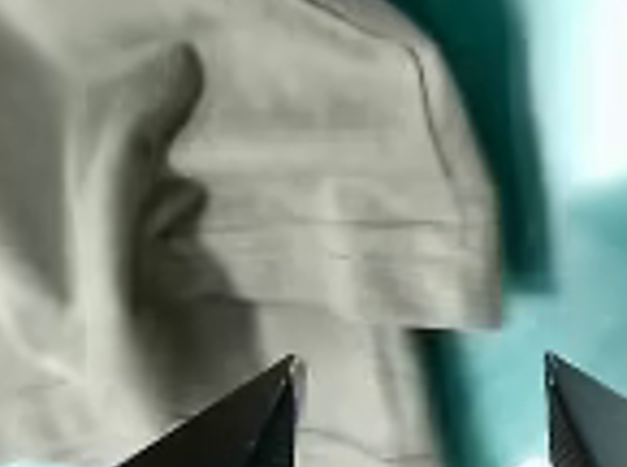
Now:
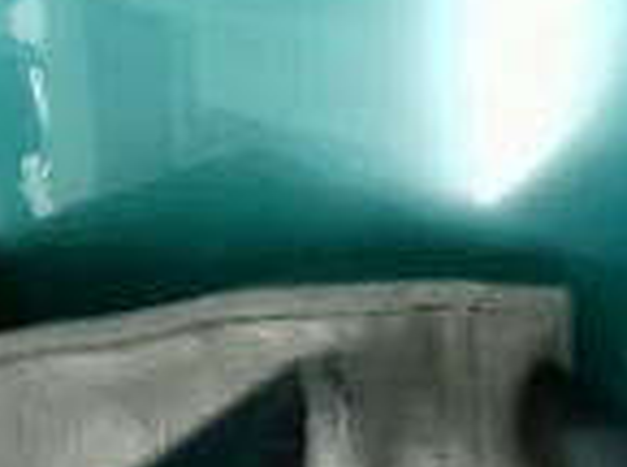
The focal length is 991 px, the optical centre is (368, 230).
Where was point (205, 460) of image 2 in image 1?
on the gripper
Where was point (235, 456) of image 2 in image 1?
on the gripper
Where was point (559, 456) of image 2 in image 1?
on the gripper
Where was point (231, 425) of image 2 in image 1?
on the gripper
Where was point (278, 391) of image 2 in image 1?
on the gripper
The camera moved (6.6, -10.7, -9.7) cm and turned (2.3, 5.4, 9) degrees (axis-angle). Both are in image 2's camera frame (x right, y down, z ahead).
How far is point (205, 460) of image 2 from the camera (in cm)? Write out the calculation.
Match in image 1: it moves with the camera, so can't triangulate
Depth ≈ 12.5 cm
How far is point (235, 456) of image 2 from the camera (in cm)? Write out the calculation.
Match in image 1: it moves with the camera, so can't triangulate
Depth ≈ 12.7 cm
